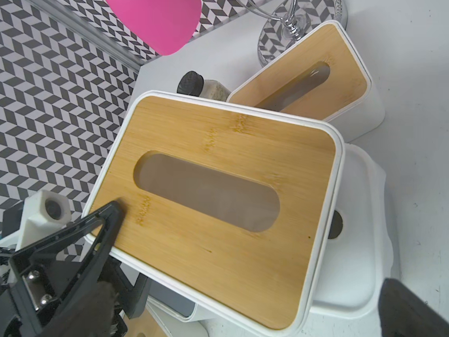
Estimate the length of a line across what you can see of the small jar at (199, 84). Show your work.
True span: about 7.1 cm
Edges: (179, 81), (228, 89)
Span in pixels = sqrt((228 - 179)^2 + (89 - 81)^2) = 50 px
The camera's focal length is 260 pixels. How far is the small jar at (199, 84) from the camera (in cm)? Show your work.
Distance = focal length * true span / span in pixels = 260 * 7.1 / 50 = 36.9 cm
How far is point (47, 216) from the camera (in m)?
0.253
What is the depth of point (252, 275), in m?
0.164
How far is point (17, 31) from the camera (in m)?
0.617
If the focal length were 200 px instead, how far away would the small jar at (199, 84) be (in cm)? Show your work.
Distance = focal length * true span / span in pixels = 200 * 7.1 / 50 = 28.4 cm
